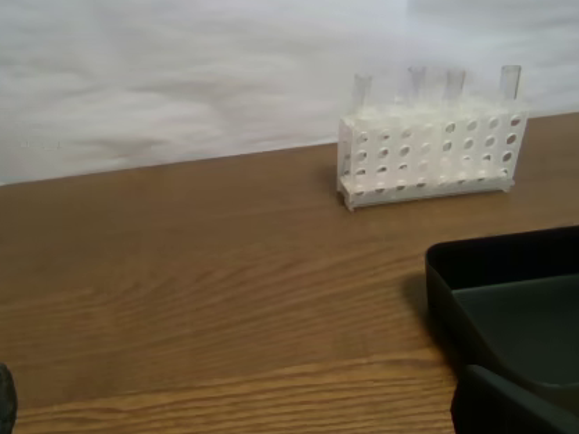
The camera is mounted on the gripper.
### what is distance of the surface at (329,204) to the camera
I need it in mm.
500mm

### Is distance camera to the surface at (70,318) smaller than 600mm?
yep

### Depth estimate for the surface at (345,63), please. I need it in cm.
60.0cm

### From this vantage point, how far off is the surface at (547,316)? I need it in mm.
344mm

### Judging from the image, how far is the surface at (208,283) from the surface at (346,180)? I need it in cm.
18.8cm

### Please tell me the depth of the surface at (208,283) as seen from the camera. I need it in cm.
38.5cm

